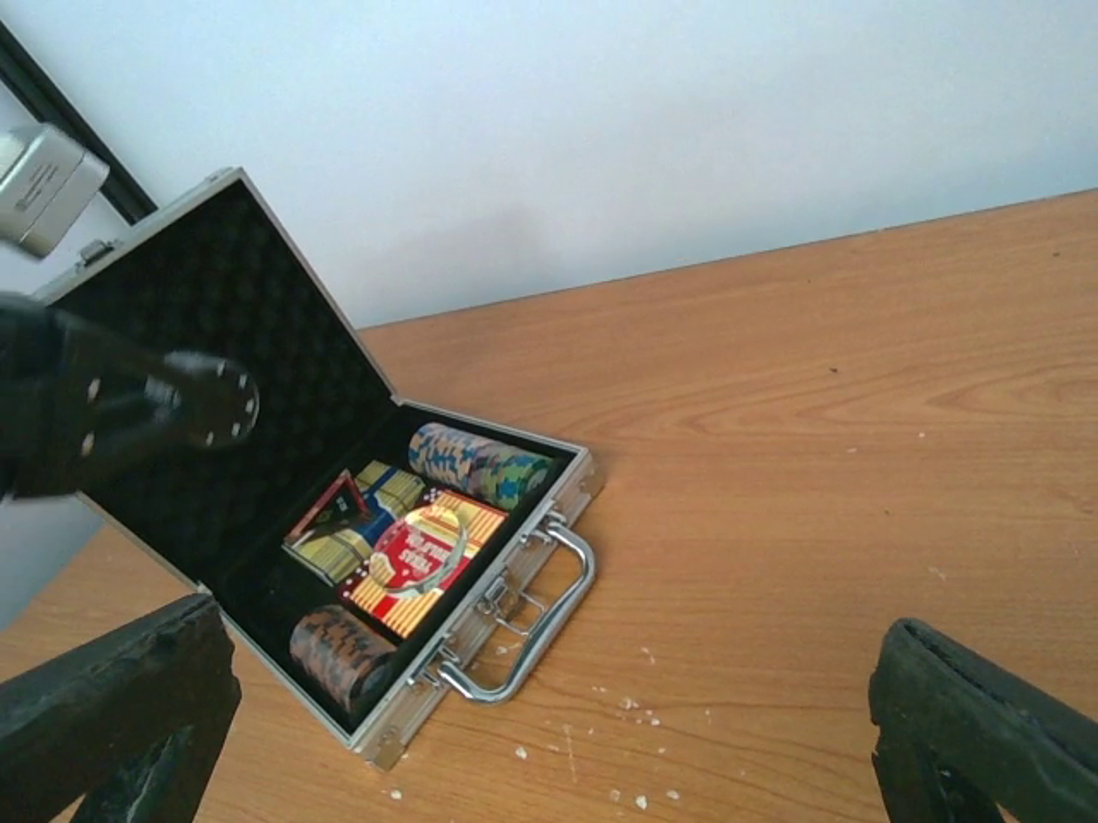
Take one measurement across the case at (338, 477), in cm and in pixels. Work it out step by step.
Actual size ≈ 34.5 cm
Edges: (93, 245), (534, 662)
Apparent size = √((534 − 93)² + (662 − 245)²) = 607 px
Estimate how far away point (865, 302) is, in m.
0.450
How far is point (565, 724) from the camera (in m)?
0.318
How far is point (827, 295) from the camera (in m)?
0.471
